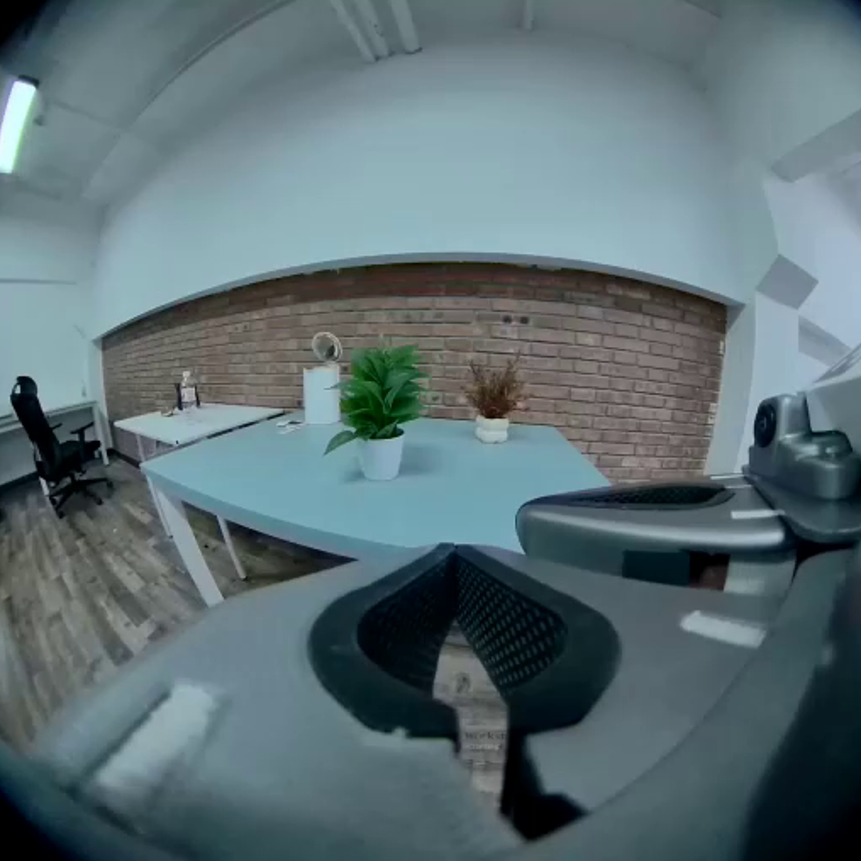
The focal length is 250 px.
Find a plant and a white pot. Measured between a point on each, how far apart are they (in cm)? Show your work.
Plant: at (380, 399), depth ≈ 44.1 cm
White pot: at (380, 455), depth ≈ 48.8 cm
Gap in the image plane ≈ 10.6 cm
Depth gap = 48.8 - 44.1 = 4.7 cm
Straight-line distance = √(gap in the image plane² + depth gap²) = √(10.6² + 4.7²) = 11.6 cm
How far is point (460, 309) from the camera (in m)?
0.986
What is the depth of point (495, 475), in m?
0.558
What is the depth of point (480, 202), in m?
0.759
